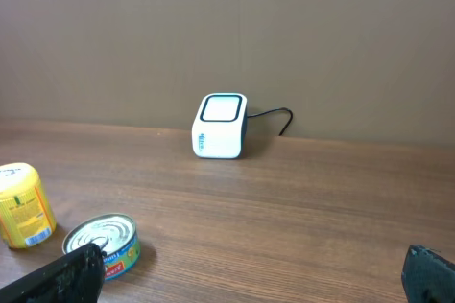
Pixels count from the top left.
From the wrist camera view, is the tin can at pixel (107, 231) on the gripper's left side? yep
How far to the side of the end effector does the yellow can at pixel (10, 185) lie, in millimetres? left 267 mm
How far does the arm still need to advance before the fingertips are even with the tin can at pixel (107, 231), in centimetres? ~19.7 cm
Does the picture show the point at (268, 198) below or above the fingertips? above
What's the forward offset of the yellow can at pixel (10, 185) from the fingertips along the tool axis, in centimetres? ~21.4 cm
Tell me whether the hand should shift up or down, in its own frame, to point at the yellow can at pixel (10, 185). down
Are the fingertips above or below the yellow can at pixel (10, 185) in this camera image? below
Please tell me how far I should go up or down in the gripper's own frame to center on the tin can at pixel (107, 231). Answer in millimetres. down 157 mm
